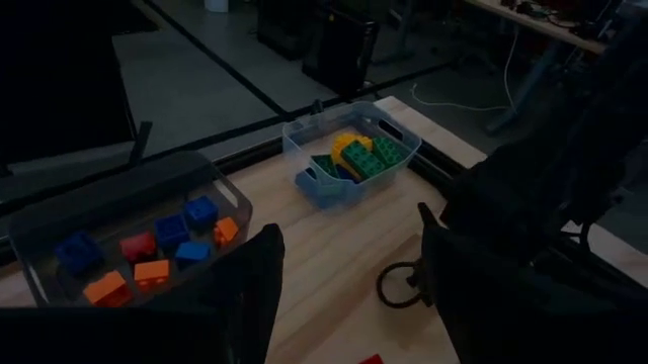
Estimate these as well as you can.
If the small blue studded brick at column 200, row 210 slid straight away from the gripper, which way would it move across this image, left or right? left
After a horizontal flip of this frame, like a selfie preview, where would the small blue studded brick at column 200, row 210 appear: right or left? right
